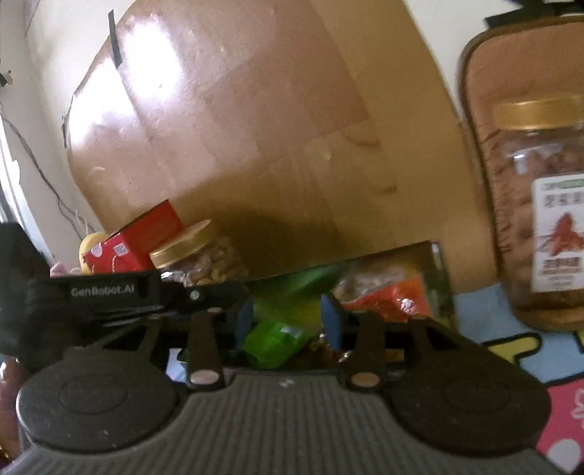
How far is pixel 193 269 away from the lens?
0.921 feet

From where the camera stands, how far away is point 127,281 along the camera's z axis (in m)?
0.116

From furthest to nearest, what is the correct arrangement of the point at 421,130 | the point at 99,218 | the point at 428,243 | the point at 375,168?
1. the point at 99,218
2. the point at 375,168
3. the point at 421,130
4. the point at 428,243

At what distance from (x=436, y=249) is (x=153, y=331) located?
19.8cm

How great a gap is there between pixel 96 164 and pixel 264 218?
42.5 centimetres

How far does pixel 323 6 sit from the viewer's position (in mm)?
200

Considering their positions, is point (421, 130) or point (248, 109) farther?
point (248, 109)

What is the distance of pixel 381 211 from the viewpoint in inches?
11.53

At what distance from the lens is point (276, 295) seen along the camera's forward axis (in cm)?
26.3

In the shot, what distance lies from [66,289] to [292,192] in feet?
0.885

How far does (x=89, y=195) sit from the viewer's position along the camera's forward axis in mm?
554

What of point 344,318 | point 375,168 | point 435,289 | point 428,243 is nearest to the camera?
point 344,318

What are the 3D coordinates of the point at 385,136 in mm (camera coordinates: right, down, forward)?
(103, -99, 251)

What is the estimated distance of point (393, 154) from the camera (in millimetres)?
257

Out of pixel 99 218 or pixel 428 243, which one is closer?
pixel 428 243

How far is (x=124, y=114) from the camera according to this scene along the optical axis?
383 millimetres

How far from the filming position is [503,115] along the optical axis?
0.434 feet

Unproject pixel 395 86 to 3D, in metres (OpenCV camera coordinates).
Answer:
(0.107, -0.143, 0.220)

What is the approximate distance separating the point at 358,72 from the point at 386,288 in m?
0.203

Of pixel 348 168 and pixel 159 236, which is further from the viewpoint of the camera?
pixel 159 236

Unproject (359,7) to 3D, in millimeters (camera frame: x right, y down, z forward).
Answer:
(73, -221, 188)

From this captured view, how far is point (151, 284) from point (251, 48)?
26.9cm

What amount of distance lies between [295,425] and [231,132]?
0.330 meters
